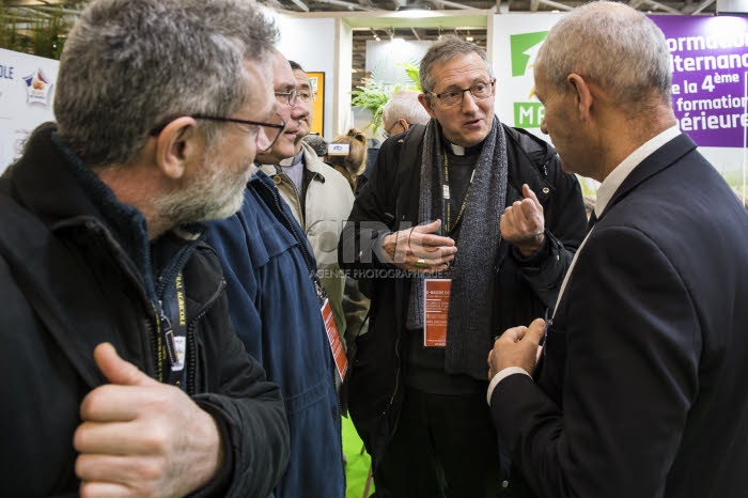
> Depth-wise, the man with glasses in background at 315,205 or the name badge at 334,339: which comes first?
the name badge
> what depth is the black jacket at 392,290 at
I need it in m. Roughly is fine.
1.7m
